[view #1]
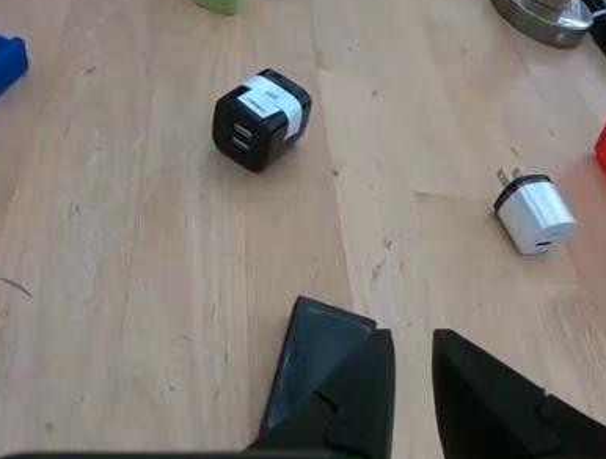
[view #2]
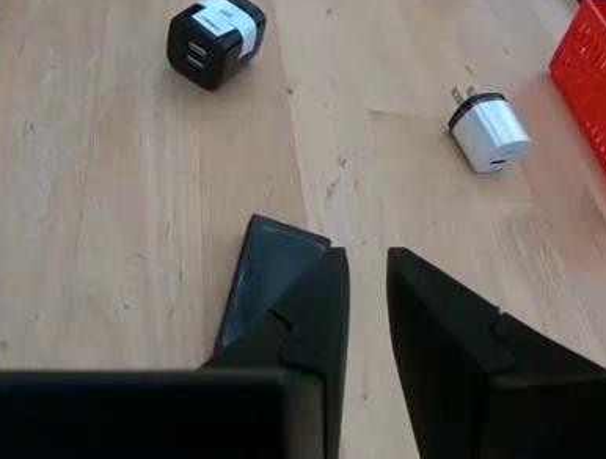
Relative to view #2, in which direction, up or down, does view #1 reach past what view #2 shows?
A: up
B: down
A
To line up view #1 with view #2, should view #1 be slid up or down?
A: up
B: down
A
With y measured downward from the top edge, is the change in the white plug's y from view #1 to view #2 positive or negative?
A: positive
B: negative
B
